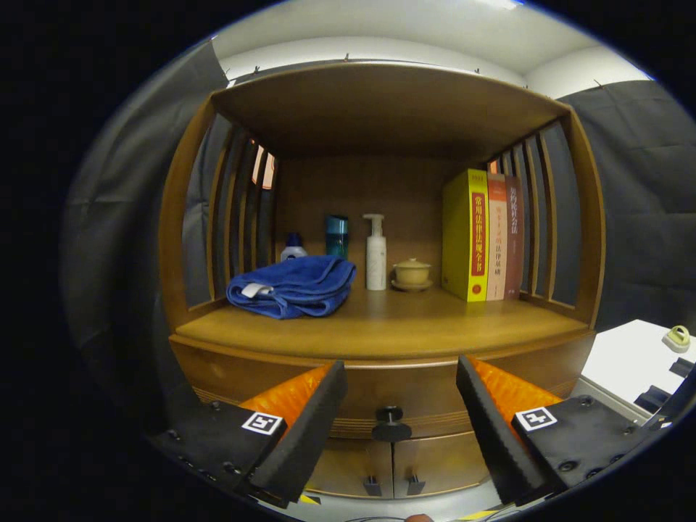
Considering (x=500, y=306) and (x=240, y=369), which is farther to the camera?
(x=500, y=306)

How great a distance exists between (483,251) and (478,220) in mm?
69

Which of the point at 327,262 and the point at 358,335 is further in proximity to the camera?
the point at 327,262

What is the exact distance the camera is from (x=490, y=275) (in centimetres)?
38.7

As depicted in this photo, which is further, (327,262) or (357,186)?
(357,186)

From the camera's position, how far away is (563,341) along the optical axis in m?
0.172

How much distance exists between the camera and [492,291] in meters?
0.387

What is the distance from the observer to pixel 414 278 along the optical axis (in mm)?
498

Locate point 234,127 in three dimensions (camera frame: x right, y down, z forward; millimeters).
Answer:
(-235, -284, 343)

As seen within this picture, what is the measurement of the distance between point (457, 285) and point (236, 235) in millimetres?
463

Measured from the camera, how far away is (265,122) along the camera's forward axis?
0.375m

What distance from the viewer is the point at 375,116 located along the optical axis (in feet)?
1.215

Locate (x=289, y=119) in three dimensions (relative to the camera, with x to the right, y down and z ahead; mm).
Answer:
(-133, -312, 375)

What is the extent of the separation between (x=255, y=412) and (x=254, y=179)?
1.714 feet

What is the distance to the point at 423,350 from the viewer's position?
0.714 feet

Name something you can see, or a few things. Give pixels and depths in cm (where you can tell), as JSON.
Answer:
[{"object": "countertop", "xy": [394, 325], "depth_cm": 29.7}, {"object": "folded blue towel", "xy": [293, 286], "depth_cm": 34.1}, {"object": "small blue-capped bottle", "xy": [293, 249], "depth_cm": 55.9}, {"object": "white table", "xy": [636, 359]}, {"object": "white pump bottle", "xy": [376, 254], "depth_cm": 55.0}, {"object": "lidded cup", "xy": [412, 275], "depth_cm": 49.8}]

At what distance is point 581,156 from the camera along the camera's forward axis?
0.599ft

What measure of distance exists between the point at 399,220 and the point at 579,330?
49.9 centimetres
